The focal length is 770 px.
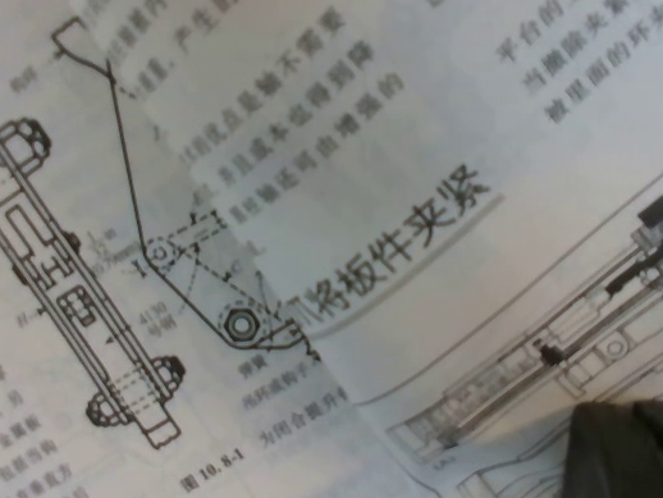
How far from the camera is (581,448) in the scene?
104 millimetres

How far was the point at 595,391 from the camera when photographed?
0.125m

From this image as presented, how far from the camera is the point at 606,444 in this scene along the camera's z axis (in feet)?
0.313

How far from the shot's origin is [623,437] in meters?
0.097
